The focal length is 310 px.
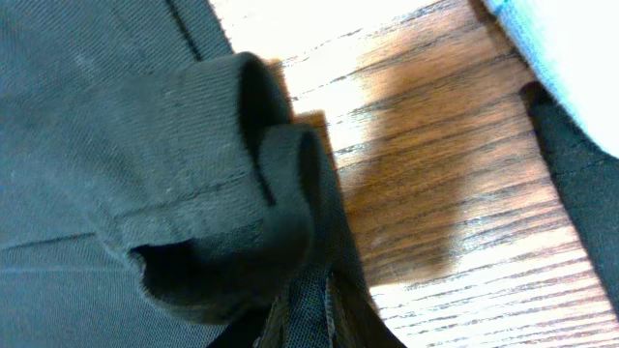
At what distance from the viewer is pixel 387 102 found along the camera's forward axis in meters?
0.079

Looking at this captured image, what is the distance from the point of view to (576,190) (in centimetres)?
7.4

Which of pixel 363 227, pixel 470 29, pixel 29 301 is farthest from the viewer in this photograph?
pixel 29 301

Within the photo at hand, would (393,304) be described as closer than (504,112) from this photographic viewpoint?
No

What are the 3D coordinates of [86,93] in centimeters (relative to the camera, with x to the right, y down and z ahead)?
(-6.0, -2.2, 8.5)

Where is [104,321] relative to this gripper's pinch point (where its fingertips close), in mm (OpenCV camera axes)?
(-76, 21, 22)

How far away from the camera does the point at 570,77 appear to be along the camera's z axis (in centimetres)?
6.0

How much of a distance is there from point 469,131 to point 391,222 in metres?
0.032

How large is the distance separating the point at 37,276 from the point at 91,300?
0.073ft

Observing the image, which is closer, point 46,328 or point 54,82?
point 54,82

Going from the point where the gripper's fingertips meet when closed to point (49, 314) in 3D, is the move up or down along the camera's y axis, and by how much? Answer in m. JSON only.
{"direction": "down", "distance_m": 0.021}

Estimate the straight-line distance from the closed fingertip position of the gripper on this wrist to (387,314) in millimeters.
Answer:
28

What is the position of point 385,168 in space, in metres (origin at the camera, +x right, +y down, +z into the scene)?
(0.021, -0.001, 0.084)

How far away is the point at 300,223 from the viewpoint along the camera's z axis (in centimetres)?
8.0

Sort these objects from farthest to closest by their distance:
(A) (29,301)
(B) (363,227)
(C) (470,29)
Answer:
(A) (29,301), (B) (363,227), (C) (470,29)

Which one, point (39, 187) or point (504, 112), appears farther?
point (39, 187)

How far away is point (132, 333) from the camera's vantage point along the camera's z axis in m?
0.116

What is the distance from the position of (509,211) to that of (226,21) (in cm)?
8.8

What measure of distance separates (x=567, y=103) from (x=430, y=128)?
0.027 meters

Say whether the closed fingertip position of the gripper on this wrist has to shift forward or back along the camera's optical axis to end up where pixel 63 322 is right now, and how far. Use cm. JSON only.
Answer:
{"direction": "forward", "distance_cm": 2.7}

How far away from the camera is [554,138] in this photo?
0.071 meters

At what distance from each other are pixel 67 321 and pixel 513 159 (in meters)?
0.163

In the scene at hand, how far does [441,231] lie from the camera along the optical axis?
0.087 metres

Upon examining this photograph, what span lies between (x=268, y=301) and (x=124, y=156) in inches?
2.09

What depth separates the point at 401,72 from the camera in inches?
2.99

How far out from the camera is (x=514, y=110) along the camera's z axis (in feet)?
0.242

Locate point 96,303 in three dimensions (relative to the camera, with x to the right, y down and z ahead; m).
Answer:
(-0.078, 0.048, 0.115)
